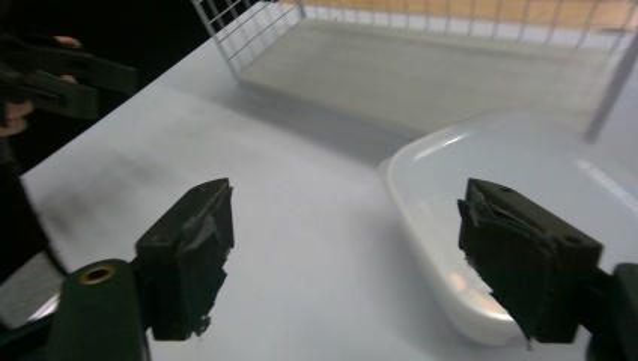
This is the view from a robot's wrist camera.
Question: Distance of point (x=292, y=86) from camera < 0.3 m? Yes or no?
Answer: No.

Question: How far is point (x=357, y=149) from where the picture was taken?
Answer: It's about 0.322 m away.

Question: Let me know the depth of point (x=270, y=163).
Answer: It's 0.343 m away.

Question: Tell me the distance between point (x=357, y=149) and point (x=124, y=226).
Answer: It's about 0.256 m.

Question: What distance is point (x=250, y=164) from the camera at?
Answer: 0.350 m from the camera.

